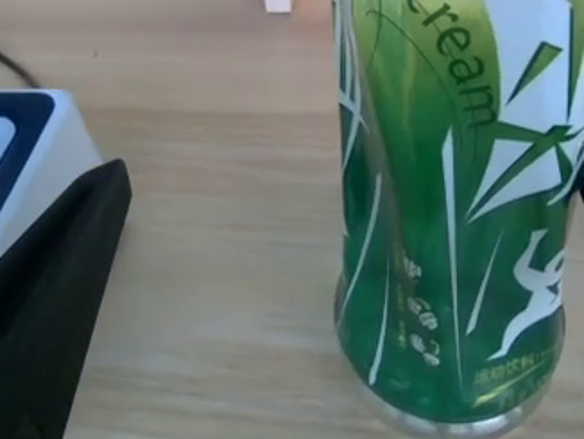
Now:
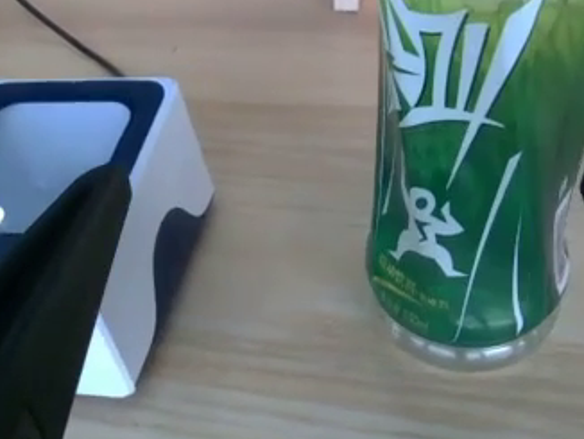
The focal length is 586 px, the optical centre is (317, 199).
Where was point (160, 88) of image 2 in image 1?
[50, 101]
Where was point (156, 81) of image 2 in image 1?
[47, 93]
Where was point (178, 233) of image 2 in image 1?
hidden
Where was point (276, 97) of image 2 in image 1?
[201, 105]
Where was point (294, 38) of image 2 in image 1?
[224, 41]
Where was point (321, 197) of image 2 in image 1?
[243, 214]
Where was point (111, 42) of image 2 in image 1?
[29, 46]
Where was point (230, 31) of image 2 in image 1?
[156, 34]
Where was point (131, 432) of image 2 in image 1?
out of view
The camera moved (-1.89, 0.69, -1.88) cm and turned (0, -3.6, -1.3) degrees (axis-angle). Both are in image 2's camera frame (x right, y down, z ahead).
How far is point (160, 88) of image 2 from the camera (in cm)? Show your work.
Match in image 1: (50, 101)
Lens distortion: small
Without the rotation = (50, 101) rotated by (0, 3.6, 1.3) degrees = (95, 98)
Parallax in x = 95 - 160 = -65 px
Pixels from centre = 95 - 317 = -222 px
Depth = (focal length * move right - pixels from centre * move ahead) / parallax = (586 * (-1.89) - (-222) * (-1.88)) / (-65) = (-1107.54 - 417.36) / (-65) = -1524.9 / (-65) = 23.5 cm
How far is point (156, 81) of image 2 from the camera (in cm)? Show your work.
Match in image 1: (47, 93)
Lens distortion: small
Without the rotation = (47, 93) rotated by (0, 3.6, 1.3) degrees = (93, 90)
Parallax in x = 93 - 156 = -63 px
Pixels from centre = 93 - 317 = -224 px
Depth = (focal length * move right - pixels from centre * move ahead) / parallax = (586 * (-1.89) - (-224) * (-1.88)) / (-63) = (-1107.54 - 421.12) / (-63) = -1528.66 / (-63) = 24.3 cm
